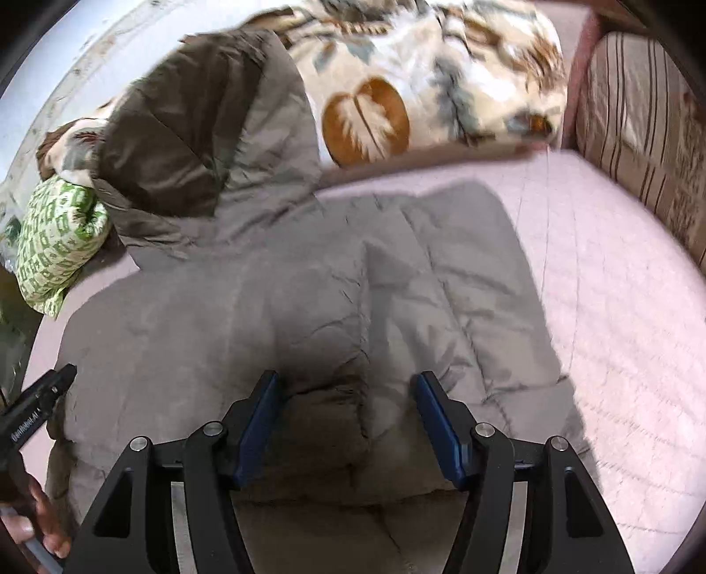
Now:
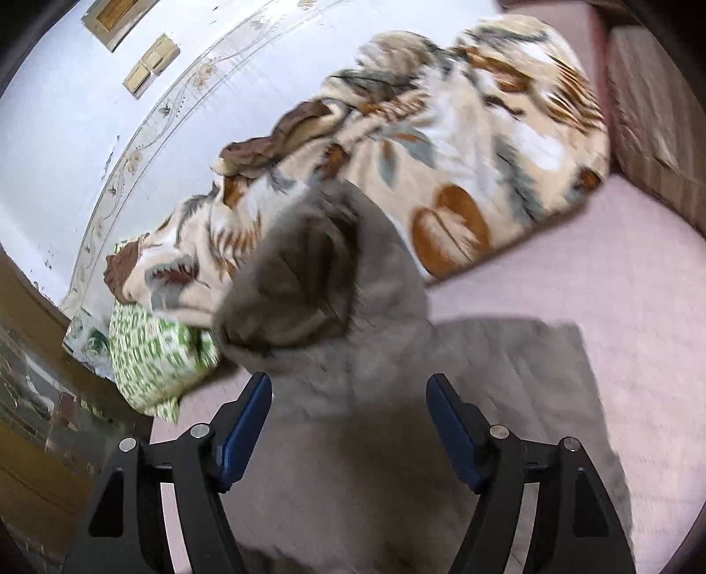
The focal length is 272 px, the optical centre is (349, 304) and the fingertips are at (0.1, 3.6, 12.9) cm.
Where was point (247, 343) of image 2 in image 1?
[120, 181]
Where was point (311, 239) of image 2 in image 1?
[212, 60]
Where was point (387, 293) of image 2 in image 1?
[272, 141]
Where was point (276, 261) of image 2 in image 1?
[171, 69]
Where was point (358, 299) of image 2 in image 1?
[241, 148]
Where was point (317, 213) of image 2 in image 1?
[227, 35]
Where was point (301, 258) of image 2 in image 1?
[195, 78]
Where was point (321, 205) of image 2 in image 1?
[236, 38]
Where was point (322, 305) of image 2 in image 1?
[206, 159]
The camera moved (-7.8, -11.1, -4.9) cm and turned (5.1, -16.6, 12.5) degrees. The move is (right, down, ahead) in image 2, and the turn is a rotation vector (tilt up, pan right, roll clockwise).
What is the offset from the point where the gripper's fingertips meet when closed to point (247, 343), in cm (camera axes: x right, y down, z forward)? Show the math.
Match in image 1: (120, 181)
Lens distortion: too large to triangulate
Estimated depth ≈ 31.9 cm
Right of the camera ≈ -12.6 cm
Down from the camera ≈ 4.8 cm
From the fingertips = (right, down, depth) - fingertips = (-12.6, 4.8, 31.9) - (0.1, 3.6, 12.9) = (-12.7, 1.2, 19.0) cm
Would closing now pinch that exact spot? no
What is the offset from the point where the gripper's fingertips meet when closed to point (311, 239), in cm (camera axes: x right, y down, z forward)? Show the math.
Match in image 1: (212, 60)
Lens distortion: too large to triangulate
Estimated depth ≈ 24.1 cm
Right of the camera = (x - centre x) * depth / focal length = (311 - 349) * 24.1 / 272 = -3.4 cm
Down from the camera = (y - centre y) * depth / focal length = (239 - 304) * 24.1 / 272 = -5.8 cm
From the fingertips = (right, down, depth) - fingertips = (-3.4, -5.8, 24.1) - (0.1, 3.6, 12.9) = (-3.5, -9.4, 11.2) cm
Would closing now pinch that exact spot? no
